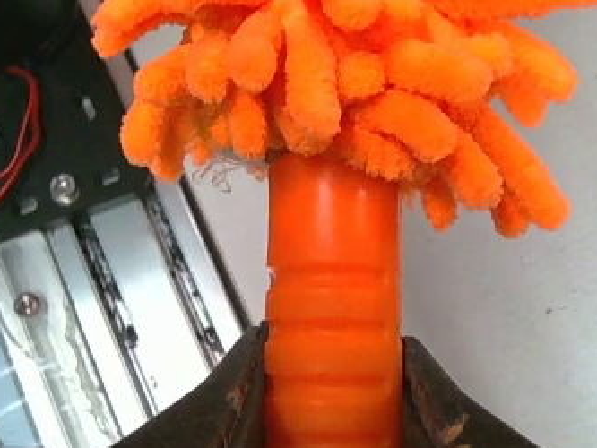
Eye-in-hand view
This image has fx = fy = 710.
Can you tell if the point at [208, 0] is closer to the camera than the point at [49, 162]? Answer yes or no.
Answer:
yes
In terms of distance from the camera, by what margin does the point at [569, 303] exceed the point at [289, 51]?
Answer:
~203 mm
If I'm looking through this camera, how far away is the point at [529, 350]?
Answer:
~305 mm
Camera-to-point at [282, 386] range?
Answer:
~117 mm
